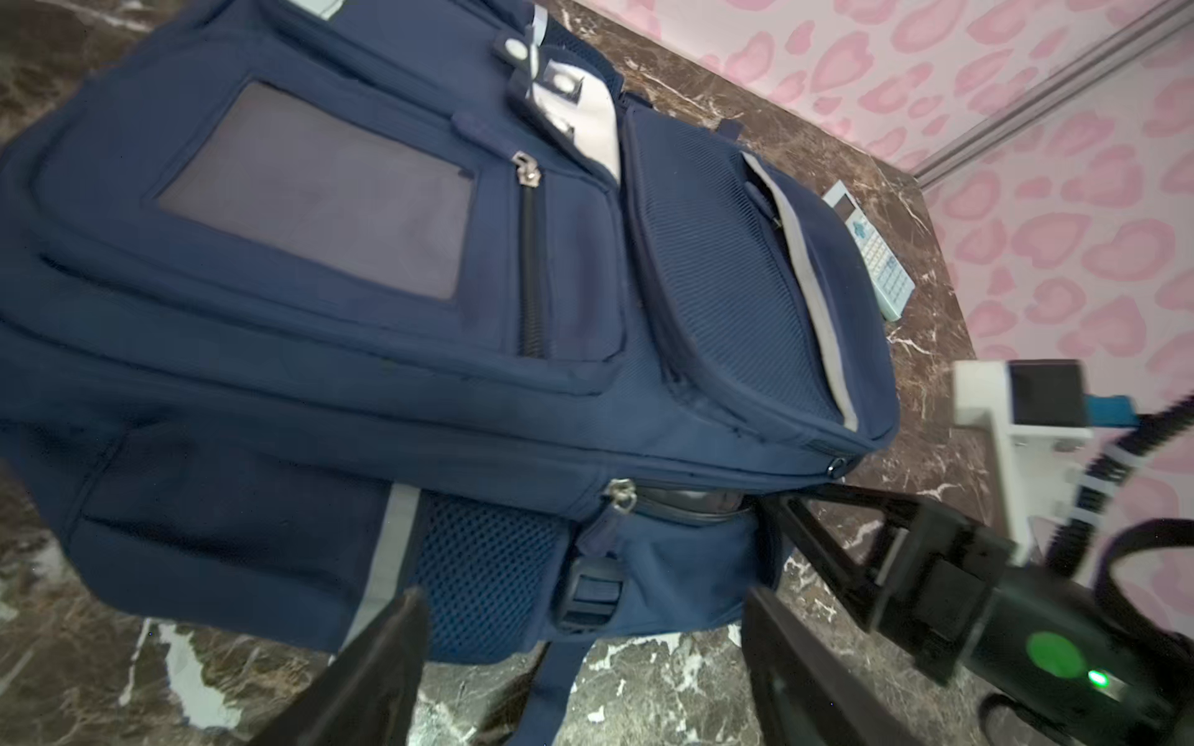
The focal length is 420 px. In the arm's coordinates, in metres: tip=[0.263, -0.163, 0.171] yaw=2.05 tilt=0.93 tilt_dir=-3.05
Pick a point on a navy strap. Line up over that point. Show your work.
Navy strap: at (561, 659)
Going straight down, the gripper lands at: (483, 580)
Offset right in the picture ≈ 0.064 m
Offset up in the picture ≈ -0.042 m
Picture right, in the arm's axes = (cos(yaw), sin(yaw)) = (cos(2.05), sin(2.05)) = (-0.461, 0.887)
Picture up, in the arm's axes = (-sin(yaw), cos(yaw)) = (-0.887, -0.461)
Move = offset right * picture right + offset up * picture up = 0.064 * (-0.461, 0.887) + (-0.042) * (-0.887, -0.461) = (0.008, 0.076) m
Target = tip + move = (0.263, -0.163) + (0.008, 0.076) = (0.271, -0.087) m
Length of the move = sqrt(0.008^2 + 0.076^2) = 0.076 m
Lined up already (within 0.02 m)? 0.076 >= 0.02, so no
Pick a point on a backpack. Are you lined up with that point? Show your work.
Backpack: at (375, 260)
Going straight down, the gripper lands at: (483, 580)
Offset right in the picture ≈ -0.057 m
Offset up in the picture ≈ 0.098 m
Picture right, in the arm's axes = (cos(yaw), sin(yaw)) = (cos(2.05), sin(2.05)) = (-0.461, 0.887)
Picture up, in the arm's axes = (-sin(yaw), cos(yaw)) = (-0.887, -0.461)
Move = offset right * picture right + offset up * picture up = -0.057 * (-0.461, 0.887) + 0.098 * (-0.887, -0.461) = (-0.061, -0.096) m
Target = tip + move = (0.263, -0.163) + (-0.061, -0.096) = (0.202, -0.259) m
Length of the move = sqrt((-0.061)^2 + (-0.096)^2) = 0.114 m
Lined up (within 0.02 m)? 0.114 >= 0.02, so no
